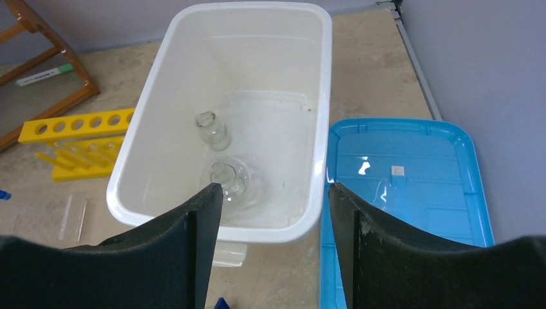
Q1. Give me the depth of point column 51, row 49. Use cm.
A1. Approx. 62.6 cm

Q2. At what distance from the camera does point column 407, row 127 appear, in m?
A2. Approx. 0.478 m

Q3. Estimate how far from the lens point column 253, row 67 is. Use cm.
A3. Approx. 49.8 cm

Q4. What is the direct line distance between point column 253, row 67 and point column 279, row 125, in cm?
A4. Approx. 11.3 cm

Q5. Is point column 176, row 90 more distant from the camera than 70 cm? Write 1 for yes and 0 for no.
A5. 0

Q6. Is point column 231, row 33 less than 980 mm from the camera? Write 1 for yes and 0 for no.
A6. 1

